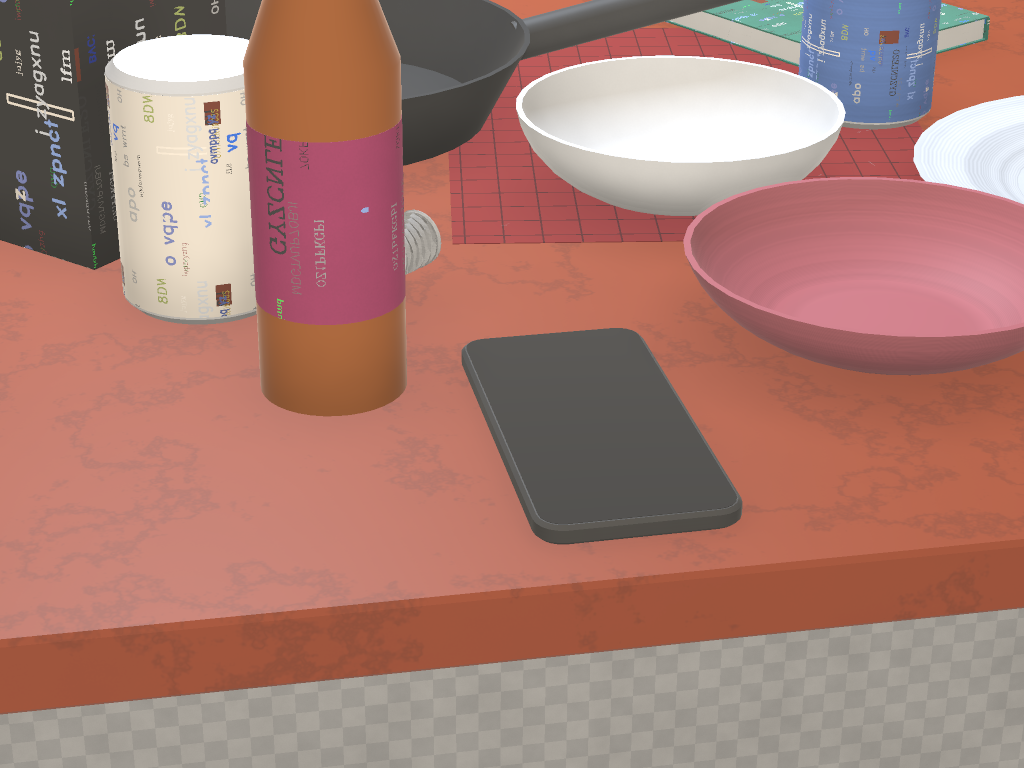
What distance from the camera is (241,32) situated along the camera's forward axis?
1.230 metres

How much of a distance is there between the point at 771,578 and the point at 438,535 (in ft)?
0.391

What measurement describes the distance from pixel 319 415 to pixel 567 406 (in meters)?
0.099

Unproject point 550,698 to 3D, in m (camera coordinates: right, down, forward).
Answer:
(0.036, 0.292, 1.944)

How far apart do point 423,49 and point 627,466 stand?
50.6 cm

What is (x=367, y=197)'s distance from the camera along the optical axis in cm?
79.9

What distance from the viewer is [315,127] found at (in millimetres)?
781

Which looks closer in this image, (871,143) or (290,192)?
(290,192)

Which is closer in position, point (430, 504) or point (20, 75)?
point (430, 504)

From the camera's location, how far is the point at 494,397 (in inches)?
32.74

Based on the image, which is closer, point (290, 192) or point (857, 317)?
point (290, 192)

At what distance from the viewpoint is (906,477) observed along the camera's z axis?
791 mm

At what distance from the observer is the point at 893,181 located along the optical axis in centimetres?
96.4

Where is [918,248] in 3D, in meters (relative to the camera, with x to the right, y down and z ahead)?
(0.185, -0.062, 0.955)

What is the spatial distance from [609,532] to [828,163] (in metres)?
0.408

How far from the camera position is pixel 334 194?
31.22 inches

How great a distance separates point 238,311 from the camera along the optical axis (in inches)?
35.82

